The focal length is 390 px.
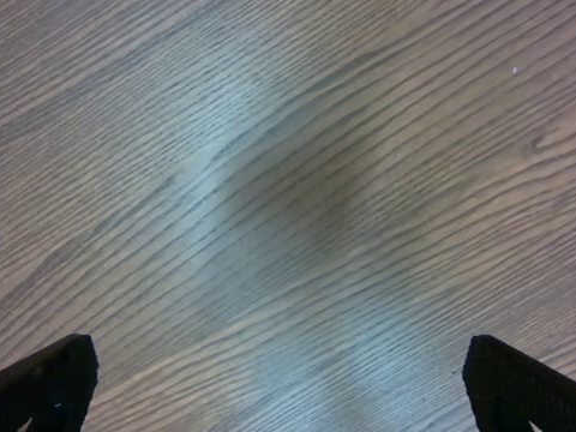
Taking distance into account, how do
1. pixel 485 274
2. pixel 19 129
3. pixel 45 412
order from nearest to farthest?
1. pixel 45 412
2. pixel 19 129
3. pixel 485 274

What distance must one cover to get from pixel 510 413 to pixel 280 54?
0.251 metres

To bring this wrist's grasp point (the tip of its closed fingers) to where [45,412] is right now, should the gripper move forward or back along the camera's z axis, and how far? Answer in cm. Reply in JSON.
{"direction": "back", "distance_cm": 1.8}

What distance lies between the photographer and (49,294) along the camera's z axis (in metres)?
0.299

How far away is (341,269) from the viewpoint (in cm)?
30.6

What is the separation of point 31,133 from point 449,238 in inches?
12.69

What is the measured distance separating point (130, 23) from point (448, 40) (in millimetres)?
223

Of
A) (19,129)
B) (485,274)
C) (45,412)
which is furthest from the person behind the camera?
(485,274)

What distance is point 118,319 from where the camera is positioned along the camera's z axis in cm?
30.5

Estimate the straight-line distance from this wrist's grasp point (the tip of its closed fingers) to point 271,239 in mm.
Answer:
204

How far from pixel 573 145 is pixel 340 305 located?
0.212m

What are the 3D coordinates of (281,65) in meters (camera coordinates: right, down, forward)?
(-0.005, -0.106, 0.274)

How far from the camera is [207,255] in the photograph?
298 millimetres

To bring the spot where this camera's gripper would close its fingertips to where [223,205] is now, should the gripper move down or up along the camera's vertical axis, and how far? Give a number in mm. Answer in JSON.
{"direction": "up", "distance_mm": 42}

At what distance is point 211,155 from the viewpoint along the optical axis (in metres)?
0.284

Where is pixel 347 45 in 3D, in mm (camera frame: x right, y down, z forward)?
(42, -120, 274)

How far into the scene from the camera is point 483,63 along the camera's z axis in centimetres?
28.1

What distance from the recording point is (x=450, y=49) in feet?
0.911

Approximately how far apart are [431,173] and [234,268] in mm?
165

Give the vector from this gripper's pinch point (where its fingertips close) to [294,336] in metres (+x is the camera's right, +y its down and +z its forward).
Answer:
(0.009, 0.063, 0.220)

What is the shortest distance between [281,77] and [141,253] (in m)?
0.169

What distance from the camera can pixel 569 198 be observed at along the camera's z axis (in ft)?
0.994

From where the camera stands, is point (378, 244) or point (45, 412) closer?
point (45, 412)

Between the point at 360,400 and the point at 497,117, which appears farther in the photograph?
the point at 360,400

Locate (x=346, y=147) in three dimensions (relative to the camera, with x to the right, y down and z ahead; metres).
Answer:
(0.042, -0.051, 0.287)

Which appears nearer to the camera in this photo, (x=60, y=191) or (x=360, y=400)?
(x=60, y=191)

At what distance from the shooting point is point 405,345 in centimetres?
32.1
